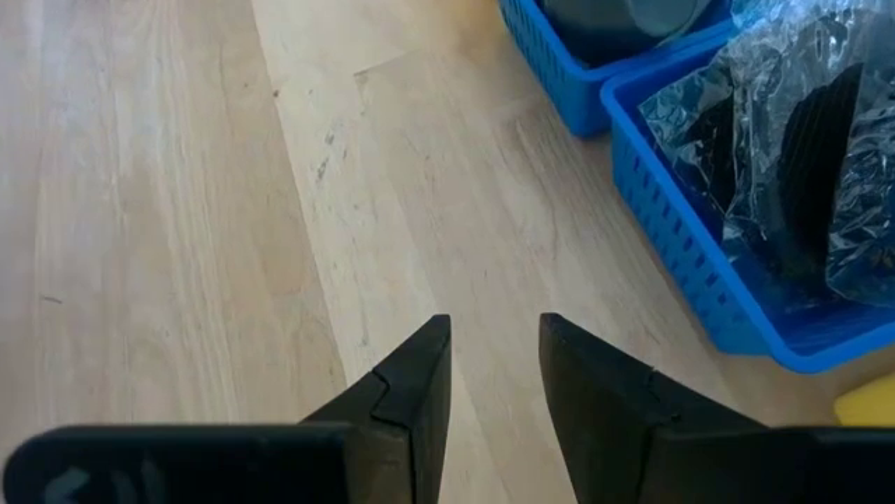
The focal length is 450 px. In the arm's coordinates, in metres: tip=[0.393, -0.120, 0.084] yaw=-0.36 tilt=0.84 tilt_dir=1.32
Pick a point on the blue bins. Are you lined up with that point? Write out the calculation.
Blue bins: at (699, 224)
Going straight down, the gripper lands at: (500, 393)
Gap right in the image ≈ 0.065 m
Gap up in the image ≈ 0.040 m
Image right, in the arm's axes = (cos(yaw), sin(yaw)) = (cos(-0.36), sin(-0.36)) = (0.936, -0.352)
Image up, in the arm's axes = (-sin(yaw), cos(yaw)) = (0.352, 0.936)
Move = gap right · image right + gap up · image up = 0.065 · (0.936, -0.352) + 0.040 · (0.352, 0.936) = (0.075, 0.015) m
New position = tip + move = (0.393, -0.120) + (0.075, 0.015) = (0.468, -0.105) m
Length of the move = √(0.075² + 0.015²) = 0.076 m
Lined up (within 0.02 m)? 0.076 ≥ 0.02, so no
